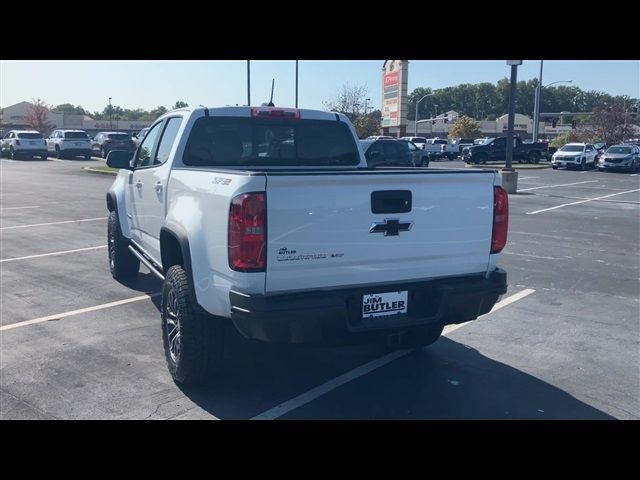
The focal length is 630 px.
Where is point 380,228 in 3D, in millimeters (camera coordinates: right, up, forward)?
(410, 78, 4273)

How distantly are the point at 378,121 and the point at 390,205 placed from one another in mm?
56078

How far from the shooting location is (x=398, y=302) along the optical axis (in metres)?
4.39

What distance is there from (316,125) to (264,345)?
86.6 inches

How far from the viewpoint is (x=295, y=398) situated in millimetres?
4645

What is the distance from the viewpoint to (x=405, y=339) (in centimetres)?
538

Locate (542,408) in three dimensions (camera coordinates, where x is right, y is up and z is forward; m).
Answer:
(1.58, -1.20, 4.49)

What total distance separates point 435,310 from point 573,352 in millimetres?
2011

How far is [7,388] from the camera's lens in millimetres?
4754

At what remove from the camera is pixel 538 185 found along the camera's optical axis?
1054 inches

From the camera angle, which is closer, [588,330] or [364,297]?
[364,297]

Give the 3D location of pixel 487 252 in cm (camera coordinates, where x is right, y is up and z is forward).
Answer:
(126, -9, 476)

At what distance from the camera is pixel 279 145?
19.8ft

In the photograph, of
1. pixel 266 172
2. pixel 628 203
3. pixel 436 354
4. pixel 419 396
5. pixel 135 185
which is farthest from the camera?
pixel 628 203

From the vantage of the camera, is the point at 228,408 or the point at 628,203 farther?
the point at 628,203

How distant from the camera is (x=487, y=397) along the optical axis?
15.3 ft

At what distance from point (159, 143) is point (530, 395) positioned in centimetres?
424

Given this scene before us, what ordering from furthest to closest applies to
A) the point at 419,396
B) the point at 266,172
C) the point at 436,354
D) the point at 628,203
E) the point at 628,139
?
the point at 628,139, the point at 628,203, the point at 436,354, the point at 419,396, the point at 266,172

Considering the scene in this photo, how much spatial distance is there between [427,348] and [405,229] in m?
1.85

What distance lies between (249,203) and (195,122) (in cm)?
213

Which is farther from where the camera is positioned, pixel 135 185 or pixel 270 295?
pixel 135 185

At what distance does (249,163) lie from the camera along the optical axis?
5.90 metres

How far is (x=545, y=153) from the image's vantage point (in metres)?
47.3
